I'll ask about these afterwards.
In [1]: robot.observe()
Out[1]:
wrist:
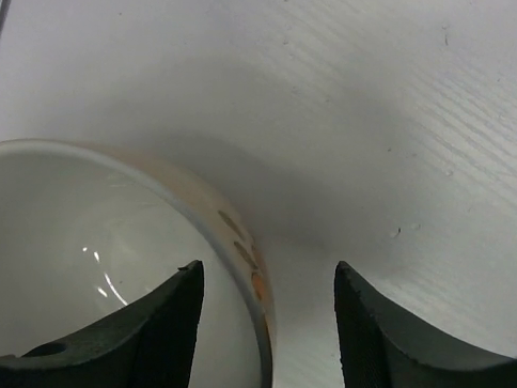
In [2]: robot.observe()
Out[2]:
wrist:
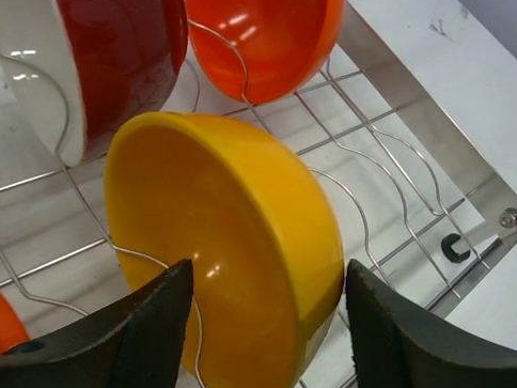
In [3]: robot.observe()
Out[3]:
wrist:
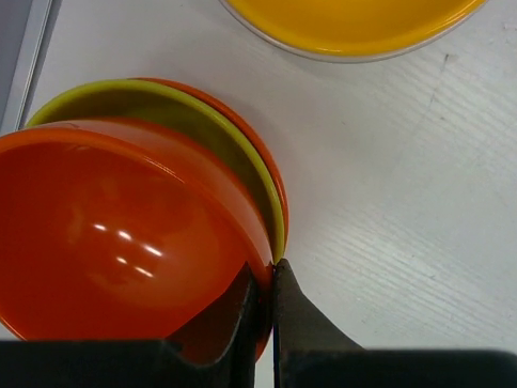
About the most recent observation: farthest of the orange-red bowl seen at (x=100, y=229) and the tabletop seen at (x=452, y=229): The tabletop
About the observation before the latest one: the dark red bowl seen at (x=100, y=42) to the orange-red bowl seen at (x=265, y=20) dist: 15.3 centimetres
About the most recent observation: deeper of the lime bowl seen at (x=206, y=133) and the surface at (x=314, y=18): The lime bowl seen at (x=206, y=133)
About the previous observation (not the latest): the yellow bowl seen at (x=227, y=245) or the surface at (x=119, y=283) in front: The yellow bowl seen at (x=227, y=245)
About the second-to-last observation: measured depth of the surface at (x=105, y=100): 15.7 centimetres
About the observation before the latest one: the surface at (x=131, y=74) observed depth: 16.2 centimetres
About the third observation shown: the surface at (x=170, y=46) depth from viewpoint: 21.7 centimetres
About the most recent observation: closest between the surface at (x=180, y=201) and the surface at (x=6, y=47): The surface at (x=180, y=201)
